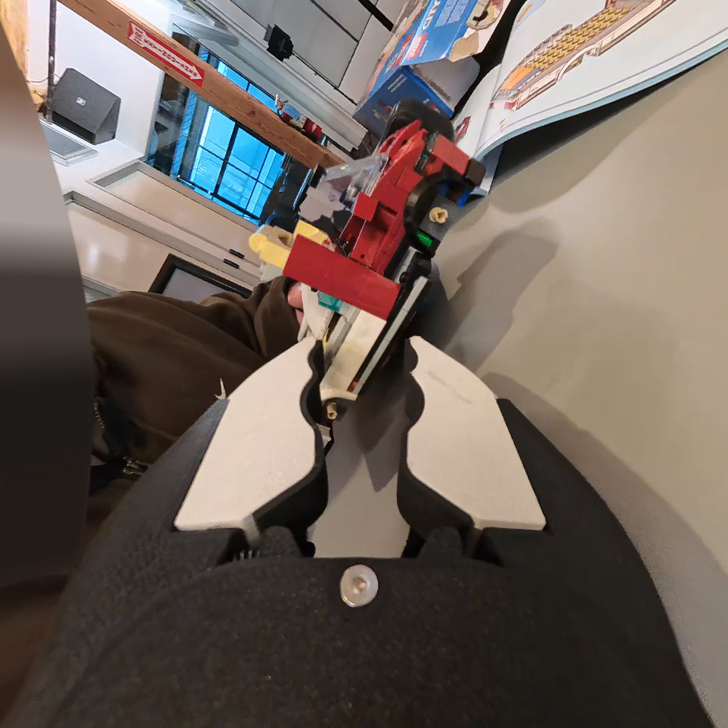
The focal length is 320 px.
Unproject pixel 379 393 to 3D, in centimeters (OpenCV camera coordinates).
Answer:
(1.3, 2.6, 28.0)

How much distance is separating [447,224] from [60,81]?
4760 millimetres

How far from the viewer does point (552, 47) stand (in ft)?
0.642

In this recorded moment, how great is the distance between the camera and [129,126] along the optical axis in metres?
3.471

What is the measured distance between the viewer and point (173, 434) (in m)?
0.313

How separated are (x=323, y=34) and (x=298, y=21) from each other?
0.333 m

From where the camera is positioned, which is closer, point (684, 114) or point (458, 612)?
point (458, 612)

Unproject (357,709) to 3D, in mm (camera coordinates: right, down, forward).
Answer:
(-1, 41, 39)

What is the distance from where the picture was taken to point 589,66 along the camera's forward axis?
175 millimetres

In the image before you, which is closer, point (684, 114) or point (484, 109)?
point (684, 114)

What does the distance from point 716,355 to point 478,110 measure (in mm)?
271

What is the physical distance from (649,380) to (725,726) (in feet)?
0.296

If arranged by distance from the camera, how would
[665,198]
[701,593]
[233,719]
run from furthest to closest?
[665,198]
[701,593]
[233,719]

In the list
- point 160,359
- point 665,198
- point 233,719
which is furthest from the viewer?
point 160,359

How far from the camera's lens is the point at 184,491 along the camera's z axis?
0.068 m

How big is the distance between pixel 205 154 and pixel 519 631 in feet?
18.590

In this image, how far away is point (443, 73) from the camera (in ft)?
1.075

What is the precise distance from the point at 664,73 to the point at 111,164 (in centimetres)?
441.6

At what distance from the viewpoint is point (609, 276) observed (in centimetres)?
14.1

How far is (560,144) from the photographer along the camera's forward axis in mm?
199

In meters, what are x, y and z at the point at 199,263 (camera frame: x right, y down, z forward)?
(-1.628, -0.987, 3.202)

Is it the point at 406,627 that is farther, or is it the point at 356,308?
the point at 356,308

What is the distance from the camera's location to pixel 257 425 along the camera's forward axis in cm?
8.5
